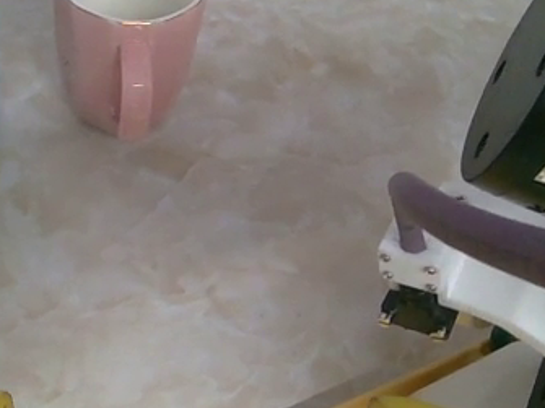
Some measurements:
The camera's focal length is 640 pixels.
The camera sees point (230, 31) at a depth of 48 cm.
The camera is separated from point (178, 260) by 37 cm.
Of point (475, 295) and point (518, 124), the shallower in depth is point (518, 124).
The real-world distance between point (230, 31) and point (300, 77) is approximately 6 cm.
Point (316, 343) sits 36 cm from the camera.
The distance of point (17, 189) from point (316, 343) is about 19 cm.
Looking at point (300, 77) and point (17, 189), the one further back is point (300, 77).
